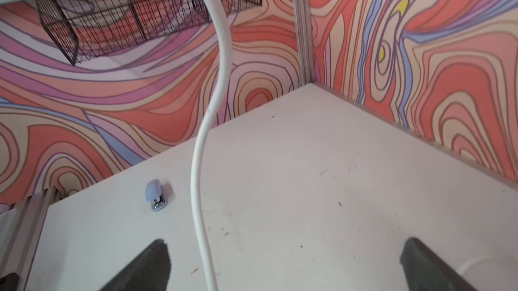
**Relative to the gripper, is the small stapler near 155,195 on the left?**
Yes.

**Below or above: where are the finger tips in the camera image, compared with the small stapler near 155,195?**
Below.

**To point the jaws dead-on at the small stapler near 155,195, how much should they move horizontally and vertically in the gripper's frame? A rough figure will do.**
9 inches to the left and 10 inches down.

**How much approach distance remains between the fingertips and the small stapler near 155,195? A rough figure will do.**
11 inches.

